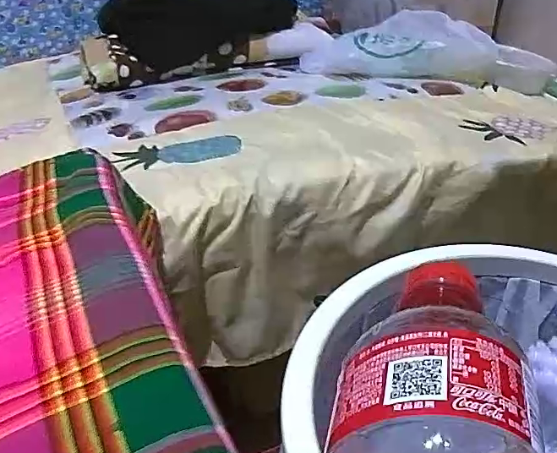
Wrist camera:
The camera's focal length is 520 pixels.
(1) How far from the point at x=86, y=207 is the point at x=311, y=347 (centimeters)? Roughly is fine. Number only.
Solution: 21
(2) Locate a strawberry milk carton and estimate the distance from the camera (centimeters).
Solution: not in this picture
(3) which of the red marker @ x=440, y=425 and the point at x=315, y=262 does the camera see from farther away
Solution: not visible
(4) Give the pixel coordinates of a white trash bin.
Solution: x=301, y=383
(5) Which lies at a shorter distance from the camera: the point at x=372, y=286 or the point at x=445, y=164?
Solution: point at x=372, y=286
